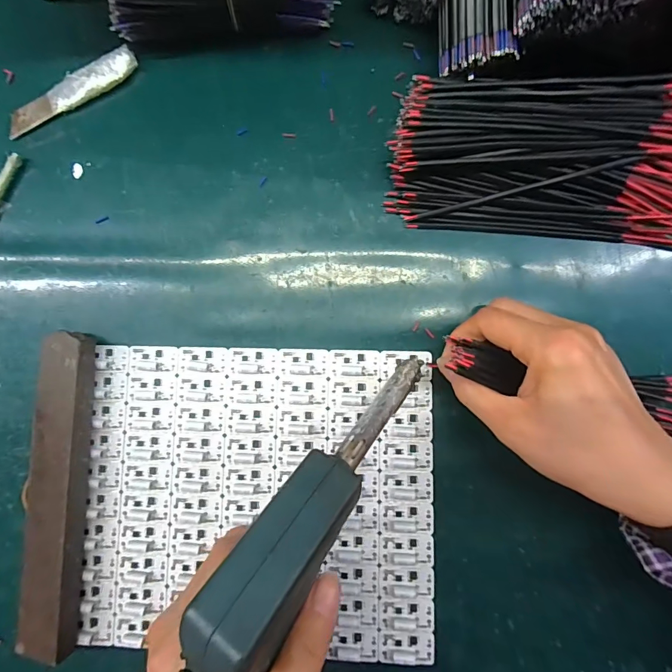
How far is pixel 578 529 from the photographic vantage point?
0.27 meters

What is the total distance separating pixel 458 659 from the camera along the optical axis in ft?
0.89

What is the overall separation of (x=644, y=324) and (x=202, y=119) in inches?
13.27

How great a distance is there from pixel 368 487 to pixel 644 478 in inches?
5.83

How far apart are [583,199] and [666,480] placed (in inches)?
6.83

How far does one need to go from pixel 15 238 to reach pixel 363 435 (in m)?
0.28

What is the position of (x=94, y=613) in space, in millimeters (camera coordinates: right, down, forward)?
(-161, 183, 268)

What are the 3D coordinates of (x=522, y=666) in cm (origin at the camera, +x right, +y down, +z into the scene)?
(11.7, 20.7, 27.0)

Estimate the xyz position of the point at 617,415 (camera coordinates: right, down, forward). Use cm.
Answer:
(13.3, 3.7, 19.9)

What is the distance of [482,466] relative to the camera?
0.28 meters

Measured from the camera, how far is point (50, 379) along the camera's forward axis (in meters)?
0.26

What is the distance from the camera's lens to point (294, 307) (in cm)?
28.0

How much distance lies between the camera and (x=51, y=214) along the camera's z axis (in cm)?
27.7

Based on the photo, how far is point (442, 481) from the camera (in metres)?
0.28

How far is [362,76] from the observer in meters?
0.28

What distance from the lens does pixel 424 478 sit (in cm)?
27.4

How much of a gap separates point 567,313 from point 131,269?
0.30 meters
